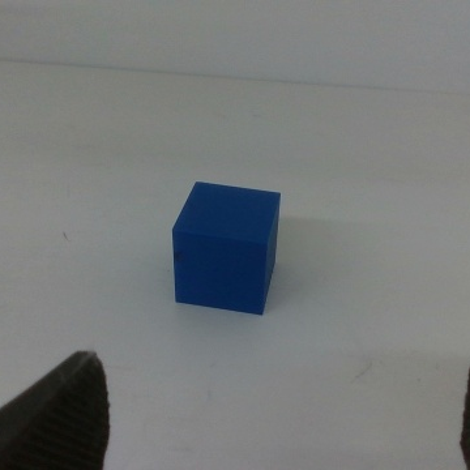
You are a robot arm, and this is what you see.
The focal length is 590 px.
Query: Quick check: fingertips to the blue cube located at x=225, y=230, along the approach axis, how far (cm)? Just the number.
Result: 18.3
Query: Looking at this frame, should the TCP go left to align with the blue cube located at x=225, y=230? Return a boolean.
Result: true
